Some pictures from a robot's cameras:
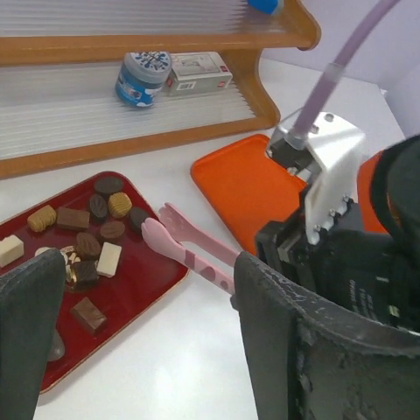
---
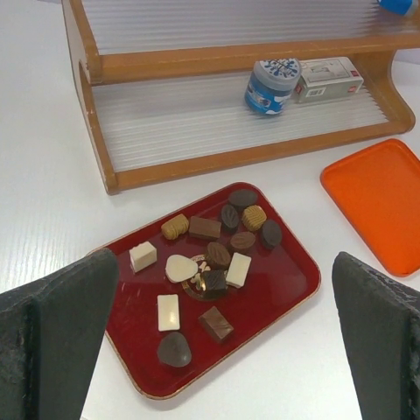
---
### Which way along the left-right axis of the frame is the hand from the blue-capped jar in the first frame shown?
Right

